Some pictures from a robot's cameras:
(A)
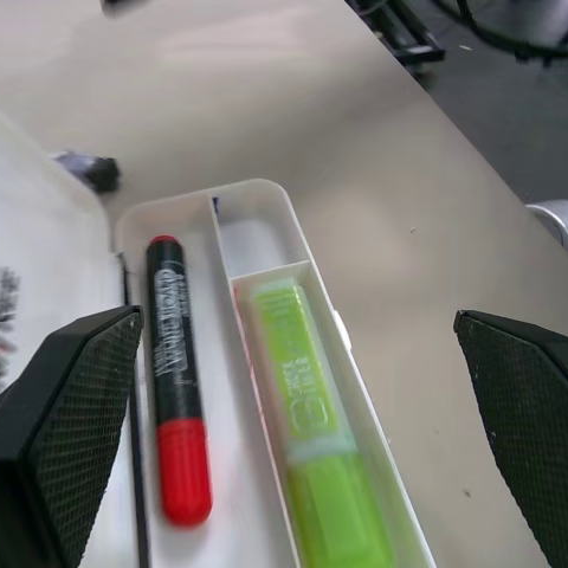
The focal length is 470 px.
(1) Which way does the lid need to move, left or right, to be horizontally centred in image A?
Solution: right
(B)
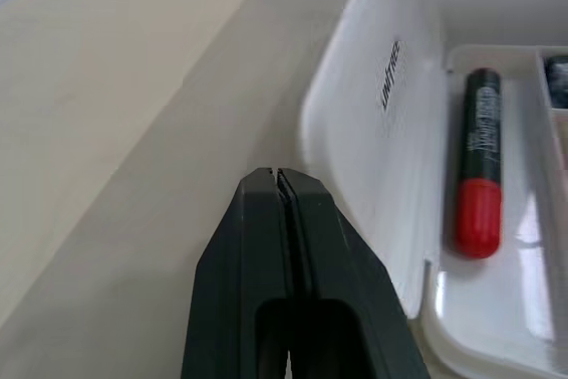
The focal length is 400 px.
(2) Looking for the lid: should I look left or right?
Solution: right
